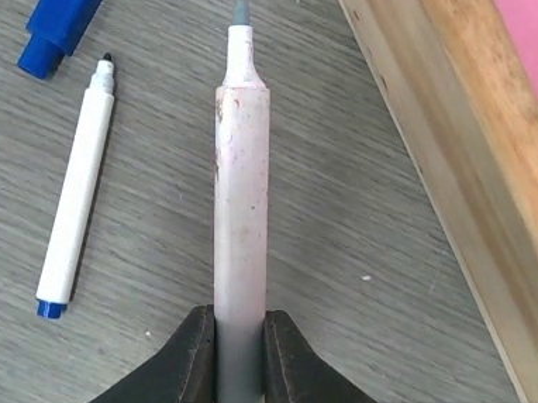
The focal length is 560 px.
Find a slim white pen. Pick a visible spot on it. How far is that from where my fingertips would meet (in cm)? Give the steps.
Where the fingertips would meet: at (239, 320), depth ≈ 14.9 cm
Slim white pen: at (83, 164), depth ≈ 17.1 cm
Forward = object depth - fingertip depth = 17.1 - 14.9 = 2.2 cm
Right of the fingertips ≈ -4.8 cm
Down from the fingertips ≈ -4.6 cm
Total distance = sqrt(forward^2 + right^2 + down^2) = sqrt(2.2^2 + (-4.8)^2 + (-4.6)^2) = 7.0 cm
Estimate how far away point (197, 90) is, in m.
0.18
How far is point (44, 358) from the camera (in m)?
0.18
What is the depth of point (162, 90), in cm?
17.9
